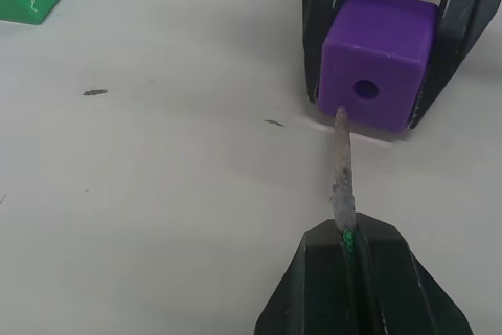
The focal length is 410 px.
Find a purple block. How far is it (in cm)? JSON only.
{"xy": [377, 45], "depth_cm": 11.3}
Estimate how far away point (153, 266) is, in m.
0.110
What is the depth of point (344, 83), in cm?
12.2
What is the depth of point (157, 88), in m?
0.143
